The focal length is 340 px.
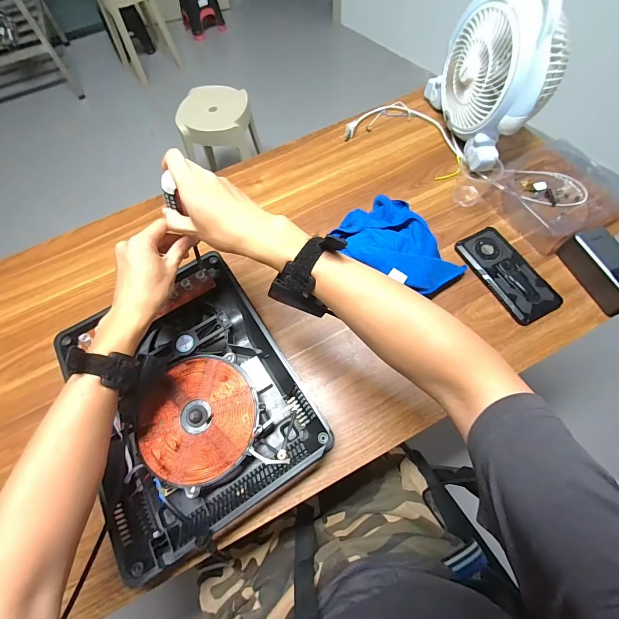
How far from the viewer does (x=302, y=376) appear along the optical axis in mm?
506

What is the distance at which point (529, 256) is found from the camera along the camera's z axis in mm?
584

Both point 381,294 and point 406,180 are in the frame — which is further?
point 406,180

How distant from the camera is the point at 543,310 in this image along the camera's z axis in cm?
52.4

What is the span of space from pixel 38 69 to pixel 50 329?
2296mm

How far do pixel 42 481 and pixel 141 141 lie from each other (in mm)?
2013

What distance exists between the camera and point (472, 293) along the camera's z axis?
0.549 metres

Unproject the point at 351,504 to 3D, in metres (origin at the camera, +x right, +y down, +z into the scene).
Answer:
(0.071, 0.337, 0.603)

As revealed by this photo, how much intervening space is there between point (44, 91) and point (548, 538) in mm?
2923

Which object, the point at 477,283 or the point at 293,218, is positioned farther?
the point at 293,218

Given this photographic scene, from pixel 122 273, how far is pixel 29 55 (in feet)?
7.899

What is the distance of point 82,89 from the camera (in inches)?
77.56

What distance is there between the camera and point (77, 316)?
569 millimetres

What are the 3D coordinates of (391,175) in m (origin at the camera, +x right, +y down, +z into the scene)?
(0.162, -0.269, 0.664)

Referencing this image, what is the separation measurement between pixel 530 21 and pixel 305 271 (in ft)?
1.768

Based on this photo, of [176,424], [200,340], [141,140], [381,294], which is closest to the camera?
[381,294]

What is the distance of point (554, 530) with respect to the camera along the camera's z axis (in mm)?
218

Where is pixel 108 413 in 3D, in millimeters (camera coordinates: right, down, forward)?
(-198, 102, 331)

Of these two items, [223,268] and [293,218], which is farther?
[293,218]

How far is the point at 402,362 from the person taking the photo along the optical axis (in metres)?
0.317

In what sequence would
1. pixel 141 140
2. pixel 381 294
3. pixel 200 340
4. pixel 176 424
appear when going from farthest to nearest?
pixel 141 140 → pixel 200 340 → pixel 176 424 → pixel 381 294

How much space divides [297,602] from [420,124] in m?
0.883

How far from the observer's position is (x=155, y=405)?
1.447ft
